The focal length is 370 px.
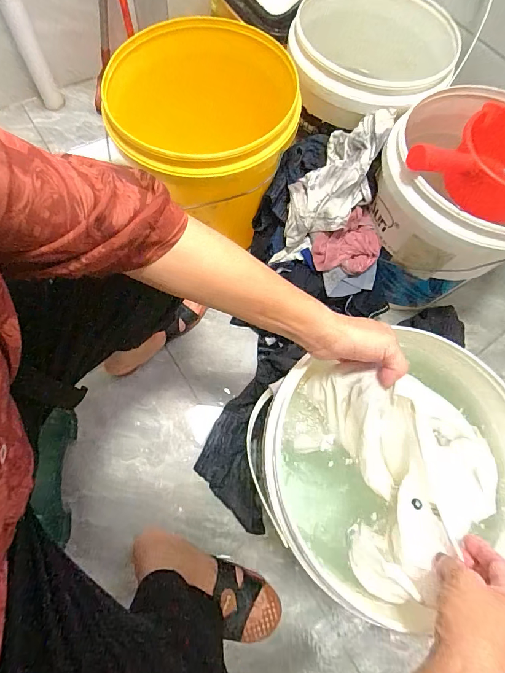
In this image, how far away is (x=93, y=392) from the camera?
0.717m

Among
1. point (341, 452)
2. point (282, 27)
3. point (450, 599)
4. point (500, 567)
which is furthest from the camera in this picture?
point (282, 27)

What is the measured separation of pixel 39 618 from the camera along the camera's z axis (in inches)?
14.10

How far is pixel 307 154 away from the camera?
638 mm

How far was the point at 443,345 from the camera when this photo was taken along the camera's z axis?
18.13 inches

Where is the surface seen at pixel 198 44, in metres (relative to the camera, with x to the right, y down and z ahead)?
(-0.095, -0.517, 0.579)

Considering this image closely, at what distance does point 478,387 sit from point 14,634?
52.4cm

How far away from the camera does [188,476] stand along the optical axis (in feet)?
2.269

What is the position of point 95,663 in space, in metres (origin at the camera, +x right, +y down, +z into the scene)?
(-0.131, 0.266, 0.345)

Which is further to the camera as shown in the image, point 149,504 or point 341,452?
point 149,504

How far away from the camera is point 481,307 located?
837mm

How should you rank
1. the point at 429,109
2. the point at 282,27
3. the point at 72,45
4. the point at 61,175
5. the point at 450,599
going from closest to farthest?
the point at 61,175 → the point at 450,599 → the point at 429,109 → the point at 282,27 → the point at 72,45

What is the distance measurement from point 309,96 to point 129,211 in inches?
19.90

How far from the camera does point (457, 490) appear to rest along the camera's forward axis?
46.2cm

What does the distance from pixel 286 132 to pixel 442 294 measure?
1.441 feet

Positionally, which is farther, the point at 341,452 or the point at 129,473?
the point at 129,473

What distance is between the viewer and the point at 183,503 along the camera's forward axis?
683mm

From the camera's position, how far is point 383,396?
15.63 inches

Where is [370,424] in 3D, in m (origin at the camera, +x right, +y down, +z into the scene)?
(0.126, 0.088, 0.418)

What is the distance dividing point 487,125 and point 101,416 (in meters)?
0.845

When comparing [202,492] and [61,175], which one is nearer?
[61,175]

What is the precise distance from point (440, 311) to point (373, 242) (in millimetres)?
231

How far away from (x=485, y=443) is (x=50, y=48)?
117.3 centimetres
